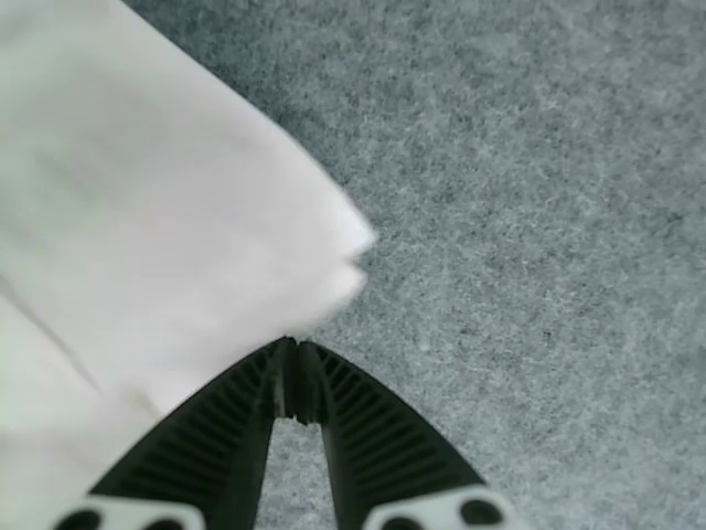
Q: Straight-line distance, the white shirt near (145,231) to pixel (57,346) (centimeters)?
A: Around 4.2 cm.
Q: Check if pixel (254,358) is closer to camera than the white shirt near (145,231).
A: Yep.
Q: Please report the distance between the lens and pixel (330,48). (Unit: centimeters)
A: Around 14.1 cm.
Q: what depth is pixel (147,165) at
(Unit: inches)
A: Around 5.4 in.
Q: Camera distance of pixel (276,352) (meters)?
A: Around 0.121 m.
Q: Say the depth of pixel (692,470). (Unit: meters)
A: Around 0.174 m.
